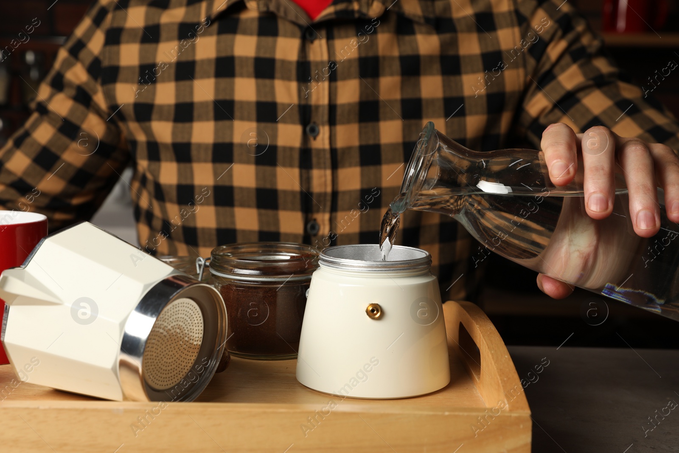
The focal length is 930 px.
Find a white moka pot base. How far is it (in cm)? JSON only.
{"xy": [370, 339], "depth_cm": 54.7}
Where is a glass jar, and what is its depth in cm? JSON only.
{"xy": [264, 295], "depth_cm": 61.4}
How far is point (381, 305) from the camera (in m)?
0.547
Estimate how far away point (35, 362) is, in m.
0.529
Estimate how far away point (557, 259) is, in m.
0.616
